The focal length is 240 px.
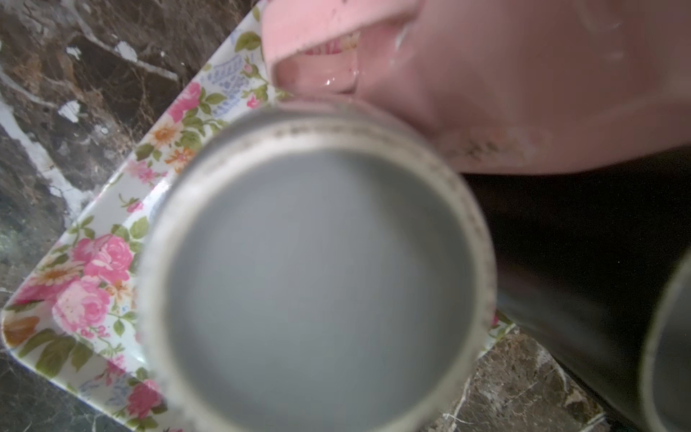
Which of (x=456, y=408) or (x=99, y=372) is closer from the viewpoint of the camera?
(x=99, y=372)

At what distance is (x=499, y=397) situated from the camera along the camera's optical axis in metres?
0.18

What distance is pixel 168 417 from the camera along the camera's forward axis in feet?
0.49

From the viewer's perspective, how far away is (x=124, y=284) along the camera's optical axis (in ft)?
0.44

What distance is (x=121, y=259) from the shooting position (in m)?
0.13

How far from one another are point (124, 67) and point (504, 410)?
321 millimetres

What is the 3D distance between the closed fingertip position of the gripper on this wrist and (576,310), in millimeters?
75

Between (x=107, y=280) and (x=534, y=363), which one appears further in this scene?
(x=534, y=363)

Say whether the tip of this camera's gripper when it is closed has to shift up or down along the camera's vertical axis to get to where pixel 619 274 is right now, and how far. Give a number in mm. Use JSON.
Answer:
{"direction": "up", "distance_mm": 37}

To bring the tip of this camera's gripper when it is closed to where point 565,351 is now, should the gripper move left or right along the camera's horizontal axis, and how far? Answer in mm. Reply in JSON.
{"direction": "right", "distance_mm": 71}

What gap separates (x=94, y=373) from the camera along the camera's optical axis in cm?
13.7

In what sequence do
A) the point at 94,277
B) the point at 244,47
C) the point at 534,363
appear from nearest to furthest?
1. the point at 244,47
2. the point at 94,277
3. the point at 534,363

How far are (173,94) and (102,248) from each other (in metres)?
0.09

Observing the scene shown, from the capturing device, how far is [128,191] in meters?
0.12

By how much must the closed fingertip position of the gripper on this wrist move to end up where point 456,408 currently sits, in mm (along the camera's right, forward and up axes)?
(85, 89, -88)

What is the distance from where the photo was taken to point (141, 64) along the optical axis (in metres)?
0.12

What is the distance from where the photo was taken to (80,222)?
0.11 m

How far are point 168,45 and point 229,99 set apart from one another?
35 mm

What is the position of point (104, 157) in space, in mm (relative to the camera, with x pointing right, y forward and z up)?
(-123, 123, 27)

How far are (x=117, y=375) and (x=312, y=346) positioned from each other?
173 mm

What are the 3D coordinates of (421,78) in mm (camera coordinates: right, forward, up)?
(17, 55, 29)

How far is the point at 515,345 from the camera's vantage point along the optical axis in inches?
6.95

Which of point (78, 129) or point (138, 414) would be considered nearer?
point (78, 129)

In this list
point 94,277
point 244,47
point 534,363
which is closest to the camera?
point 244,47

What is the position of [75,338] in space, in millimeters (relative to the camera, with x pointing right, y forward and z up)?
(-154, 137, -66)

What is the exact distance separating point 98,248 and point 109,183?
0.138 feet

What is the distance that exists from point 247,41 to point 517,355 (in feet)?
0.83
